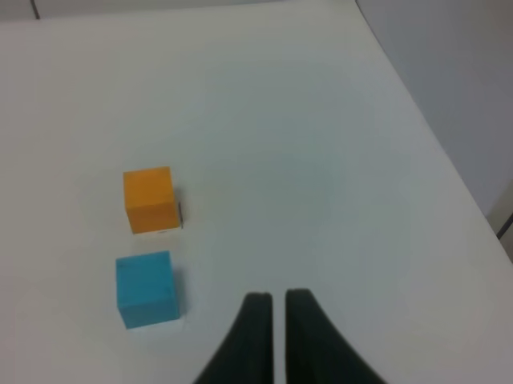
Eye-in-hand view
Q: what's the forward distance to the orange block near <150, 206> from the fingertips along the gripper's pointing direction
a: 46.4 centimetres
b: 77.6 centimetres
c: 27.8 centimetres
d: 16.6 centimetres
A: c
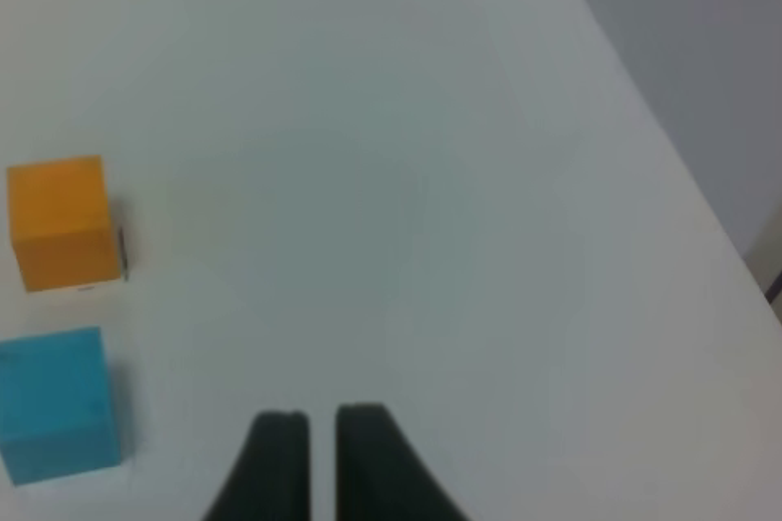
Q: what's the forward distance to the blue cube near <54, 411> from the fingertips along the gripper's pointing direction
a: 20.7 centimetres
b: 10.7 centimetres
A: a
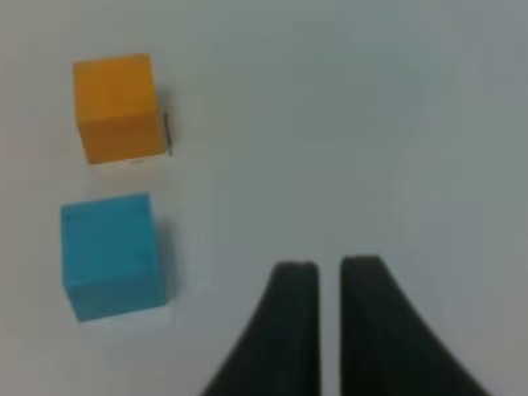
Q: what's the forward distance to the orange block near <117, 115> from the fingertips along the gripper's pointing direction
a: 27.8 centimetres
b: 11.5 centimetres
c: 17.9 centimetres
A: a
